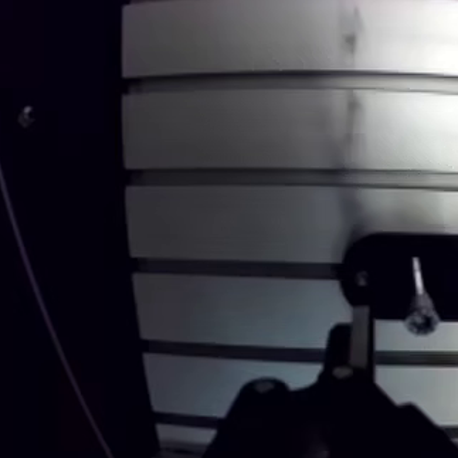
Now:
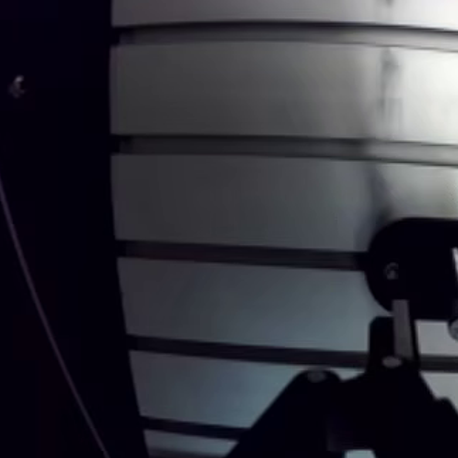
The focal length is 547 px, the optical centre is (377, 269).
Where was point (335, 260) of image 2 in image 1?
[317, 271]
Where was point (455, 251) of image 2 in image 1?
[415, 260]
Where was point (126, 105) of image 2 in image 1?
[137, 144]
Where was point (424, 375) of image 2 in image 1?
[398, 369]
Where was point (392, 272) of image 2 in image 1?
[362, 280]
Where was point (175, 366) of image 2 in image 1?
[183, 366]
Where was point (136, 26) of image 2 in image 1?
[143, 77]
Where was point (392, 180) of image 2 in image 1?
[362, 202]
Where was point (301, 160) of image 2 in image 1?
[284, 188]
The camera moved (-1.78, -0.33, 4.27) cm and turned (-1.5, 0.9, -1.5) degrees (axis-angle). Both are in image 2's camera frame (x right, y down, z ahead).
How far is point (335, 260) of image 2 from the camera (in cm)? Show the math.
Match in image 1: (317, 271)
Lens distortion: small
Without the rotation = (317, 271) rotated by (1.5, -0.9, 1.5) degrees = (308, 255)
Shift in x = 308 − 335 = -27 px
Pixels from centre = 308 − 377 = -69 px
Depth = (focal length × move right − pixels from centre × move ahead) / shift = (547 × (-1.78) − (-69) × 4.27) / (-27) = (-973.66 − (-294.63)) / (-27) = -679.03 / (-27) = 25.1 cm
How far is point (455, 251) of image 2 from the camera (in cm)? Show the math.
Match in image 1: (415, 260)
Lens distortion: small
Without the rotation = (415, 260) rotated by (1.5, -0.9, 1.5) degrees = (407, 247)
Shift in x = 407 − 455 = -48 px
Pixels from centre = 407 − 377 = 30 px
Depth = (focal length × move right − pixels from centre × move ahead) / shift = (547 × (-1.78) − 30 × 4.27) / (-48) = (-973.66 − 128.1) / (-48) = -1101.76 / (-48) = 23.0 cm
